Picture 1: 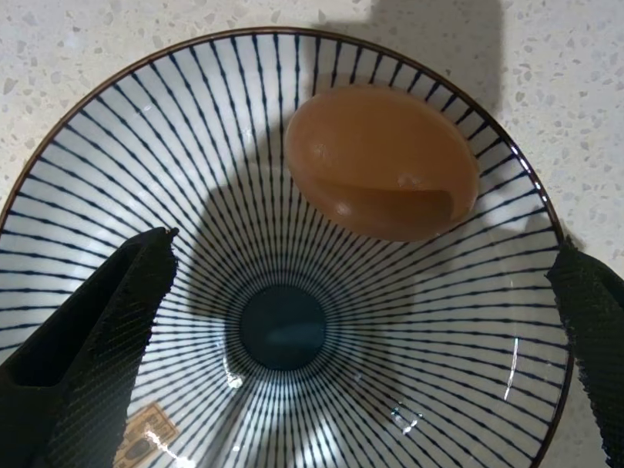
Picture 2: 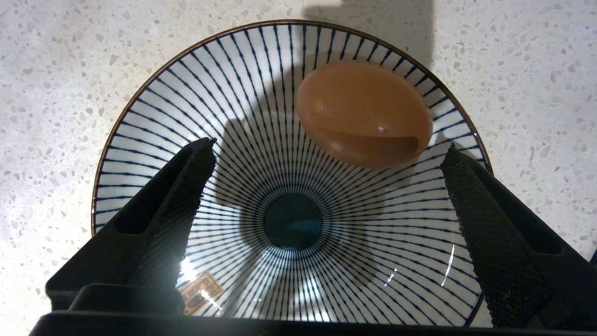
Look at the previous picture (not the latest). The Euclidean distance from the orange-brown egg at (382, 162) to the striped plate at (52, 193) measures 101 mm.
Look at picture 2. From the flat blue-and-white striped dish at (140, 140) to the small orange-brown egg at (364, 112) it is 102 mm.
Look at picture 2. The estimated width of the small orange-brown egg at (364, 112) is 60 mm.
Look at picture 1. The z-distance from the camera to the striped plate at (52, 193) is 153 mm.
